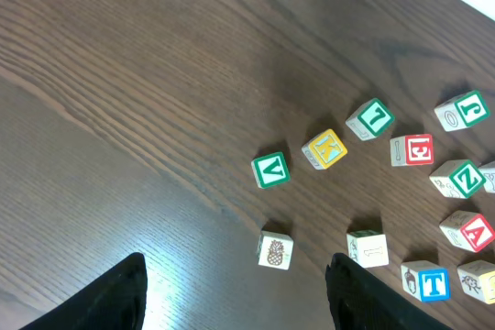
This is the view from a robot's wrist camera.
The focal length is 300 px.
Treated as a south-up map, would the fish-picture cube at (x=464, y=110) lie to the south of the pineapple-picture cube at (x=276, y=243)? Yes.
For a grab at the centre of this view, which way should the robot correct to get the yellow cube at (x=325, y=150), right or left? Right.
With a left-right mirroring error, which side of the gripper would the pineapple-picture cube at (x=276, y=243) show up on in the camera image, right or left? Left.
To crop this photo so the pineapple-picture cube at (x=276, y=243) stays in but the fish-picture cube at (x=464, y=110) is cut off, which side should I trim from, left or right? Right.
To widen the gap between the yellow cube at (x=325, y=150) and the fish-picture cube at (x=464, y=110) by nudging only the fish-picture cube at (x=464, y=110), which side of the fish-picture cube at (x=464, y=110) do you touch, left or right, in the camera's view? Left.
